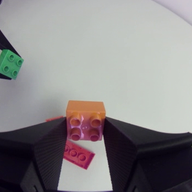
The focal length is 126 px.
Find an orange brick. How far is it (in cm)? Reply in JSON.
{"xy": [86, 120], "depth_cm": 9.9}
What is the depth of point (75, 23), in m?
0.325
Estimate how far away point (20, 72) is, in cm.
26.0
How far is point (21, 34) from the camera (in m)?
0.320
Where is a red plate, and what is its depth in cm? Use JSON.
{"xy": [77, 155], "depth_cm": 18.1}
